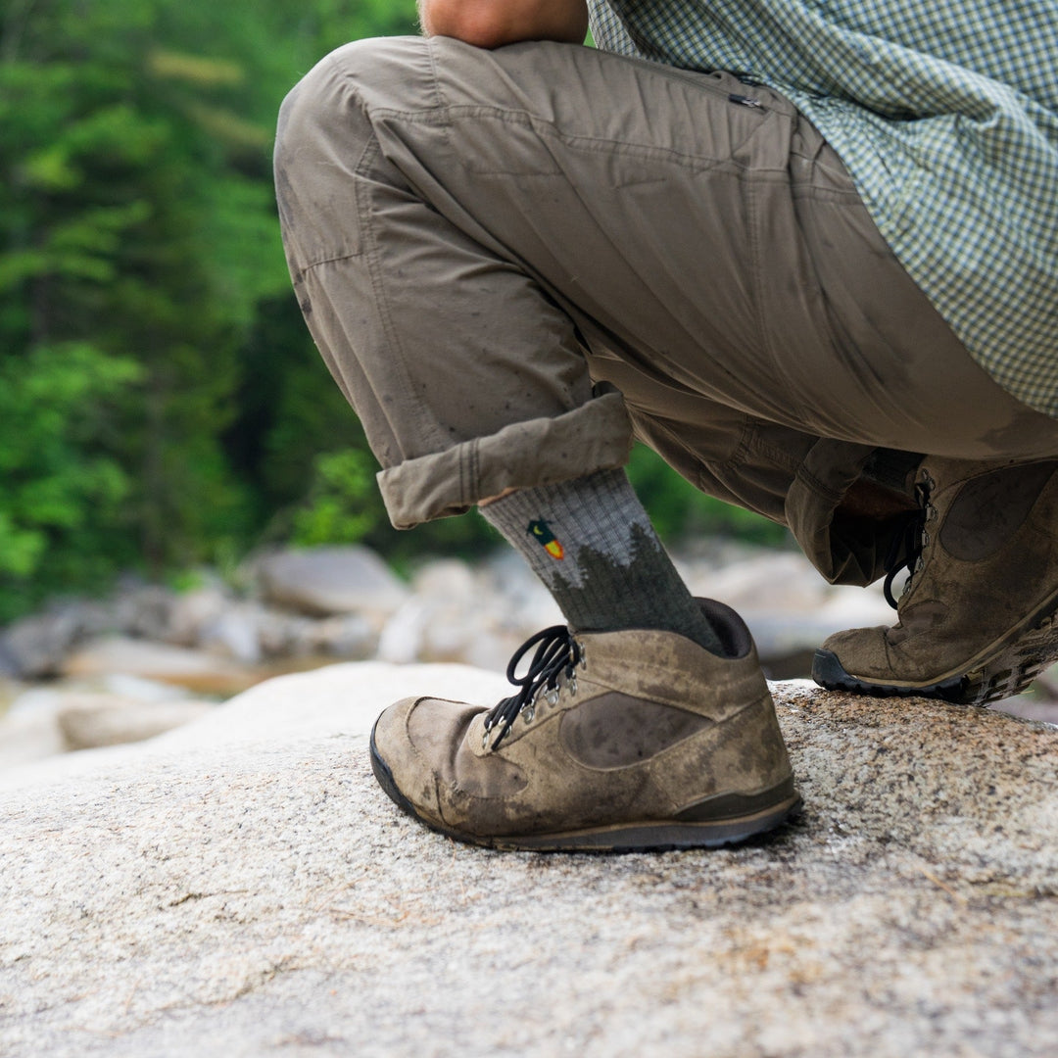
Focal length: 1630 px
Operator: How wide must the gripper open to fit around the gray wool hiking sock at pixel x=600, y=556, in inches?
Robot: 3.8 inches
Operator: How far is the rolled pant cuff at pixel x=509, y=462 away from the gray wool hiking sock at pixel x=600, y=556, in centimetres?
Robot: 10.4 centimetres
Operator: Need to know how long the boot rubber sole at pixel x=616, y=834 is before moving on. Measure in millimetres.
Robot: 296 millimetres
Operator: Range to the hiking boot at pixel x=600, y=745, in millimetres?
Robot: 1191 millimetres
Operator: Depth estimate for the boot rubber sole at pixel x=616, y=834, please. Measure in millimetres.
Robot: 1198 millimetres
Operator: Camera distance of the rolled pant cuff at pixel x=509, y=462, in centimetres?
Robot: 112.6 centimetres
